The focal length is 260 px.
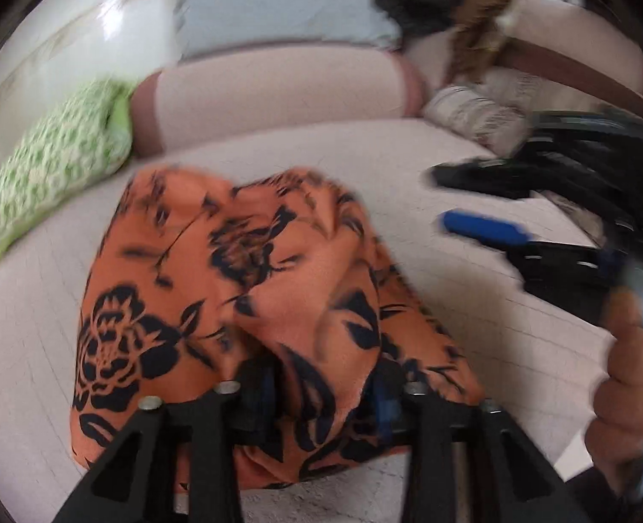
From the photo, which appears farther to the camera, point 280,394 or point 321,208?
point 321,208

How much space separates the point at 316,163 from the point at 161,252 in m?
0.274

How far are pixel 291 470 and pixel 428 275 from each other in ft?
0.627

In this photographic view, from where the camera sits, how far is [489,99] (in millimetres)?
478

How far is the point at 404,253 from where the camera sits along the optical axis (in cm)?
23.8

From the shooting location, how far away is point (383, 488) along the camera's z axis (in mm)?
104

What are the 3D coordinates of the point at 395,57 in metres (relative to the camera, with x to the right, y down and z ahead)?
(0.217, -0.601, 0.571)

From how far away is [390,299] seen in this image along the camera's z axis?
137mm

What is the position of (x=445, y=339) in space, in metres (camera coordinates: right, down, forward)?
(0.066, 0.041, 0.123)

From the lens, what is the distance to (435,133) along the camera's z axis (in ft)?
1.696

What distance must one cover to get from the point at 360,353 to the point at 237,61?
26.25 inches

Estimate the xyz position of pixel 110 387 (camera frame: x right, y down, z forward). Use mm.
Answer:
(-99, 57, 81)

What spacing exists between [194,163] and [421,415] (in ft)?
1.515

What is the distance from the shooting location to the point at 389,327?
12.1 centimetres

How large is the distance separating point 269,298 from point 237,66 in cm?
62.6

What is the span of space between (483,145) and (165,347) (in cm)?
66.3

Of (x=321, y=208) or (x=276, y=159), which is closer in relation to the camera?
(x=321, y=208)

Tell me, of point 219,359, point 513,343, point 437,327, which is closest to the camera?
point 219,359

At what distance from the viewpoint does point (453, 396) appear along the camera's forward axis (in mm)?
97

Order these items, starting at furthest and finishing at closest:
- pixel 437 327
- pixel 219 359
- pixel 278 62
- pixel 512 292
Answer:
pixel 278 62, pixel 512 292, pixel 437 327, pixel 219 359

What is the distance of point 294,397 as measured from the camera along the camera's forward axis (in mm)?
81

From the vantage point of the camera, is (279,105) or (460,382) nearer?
(460,382)

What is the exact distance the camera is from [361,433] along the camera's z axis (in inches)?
3.34
